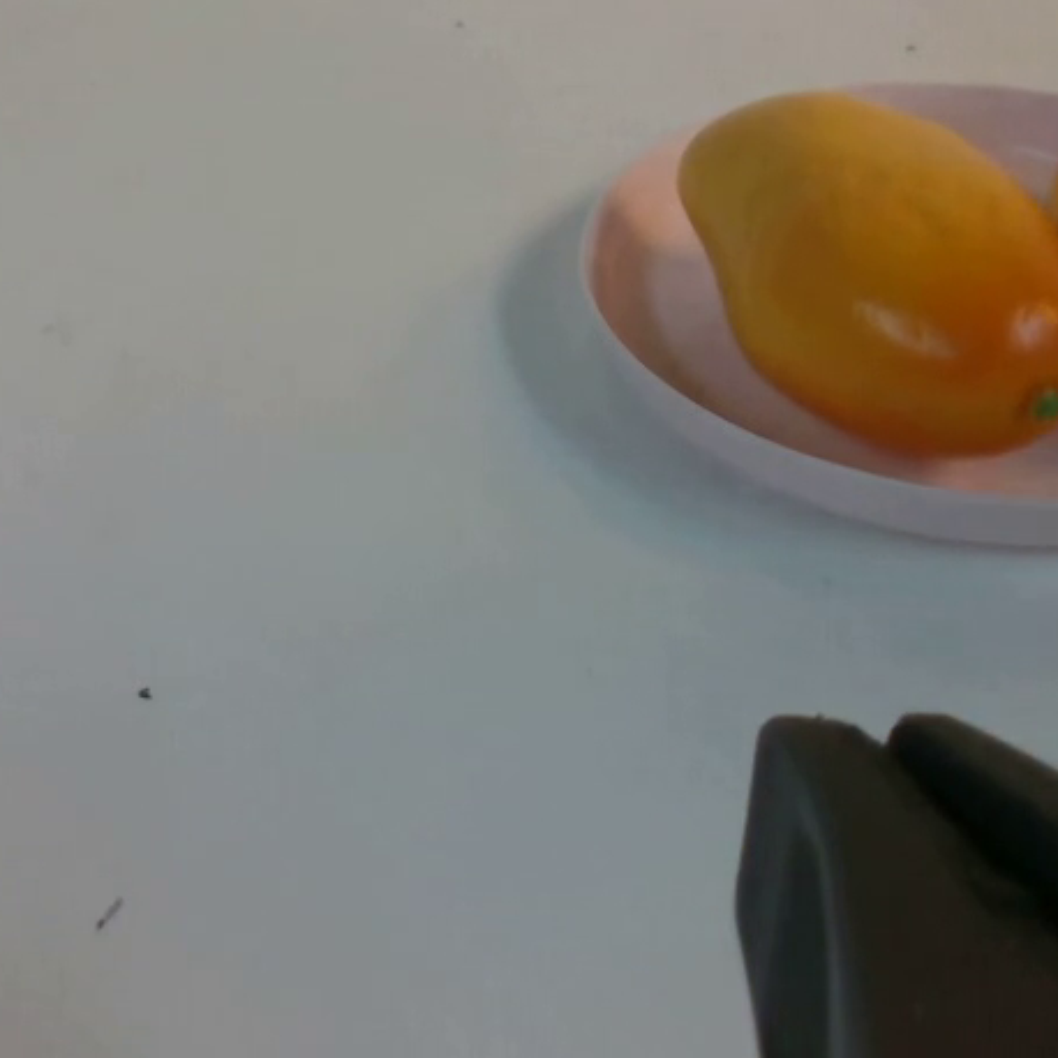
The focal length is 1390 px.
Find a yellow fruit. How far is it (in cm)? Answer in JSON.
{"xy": [897, 282], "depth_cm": 28.8}
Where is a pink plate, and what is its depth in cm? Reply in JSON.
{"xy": [645, 271], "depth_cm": 39.3}
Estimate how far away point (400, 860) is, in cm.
26.1
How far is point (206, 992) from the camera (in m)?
0.246
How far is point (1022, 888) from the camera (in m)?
0.084
